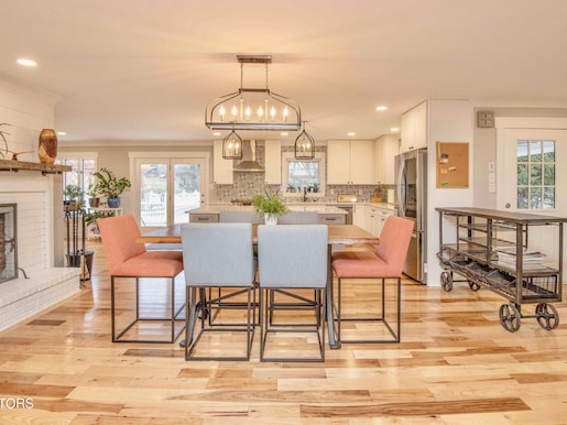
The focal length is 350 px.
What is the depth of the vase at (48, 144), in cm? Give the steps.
Opposite edges: (48, 128), (46, 164)
Real size ≈ 37.2 cm
Size in the image = √((48 - 46)² + (164 - 128)²) = 36 px
Distance = focal length × real size / size in the image = 350 × 37.2 / 36 = 361.7 cm
